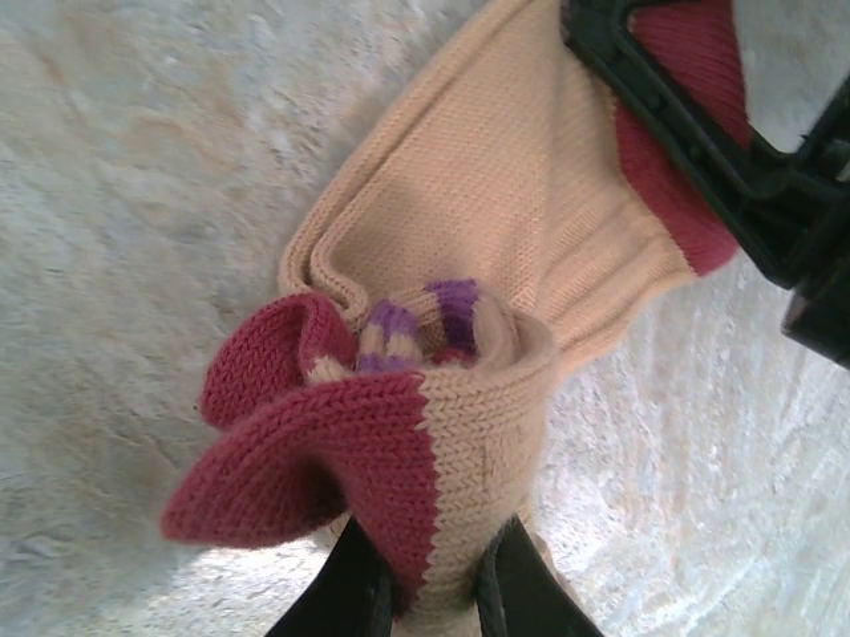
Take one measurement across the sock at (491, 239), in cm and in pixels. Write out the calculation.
True span: about 7.9 cm
Endpoints: (392, 107), (583, 361)
Span in pixels = sqrt((583 - 392)^2 + (361 - 107)^2) = 318 px
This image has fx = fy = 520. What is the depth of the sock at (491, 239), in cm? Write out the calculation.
Distance = focal length * true span / span in pixels = 520 * 7.9 / 318 = 12.9 cm
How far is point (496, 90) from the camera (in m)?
0.117
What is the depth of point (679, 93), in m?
0.112
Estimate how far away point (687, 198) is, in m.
0.128
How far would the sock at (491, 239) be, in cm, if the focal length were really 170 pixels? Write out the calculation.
Distance = focal length * true span / span in pixels = 170 * 7.9 / 318 = 4.2 cm
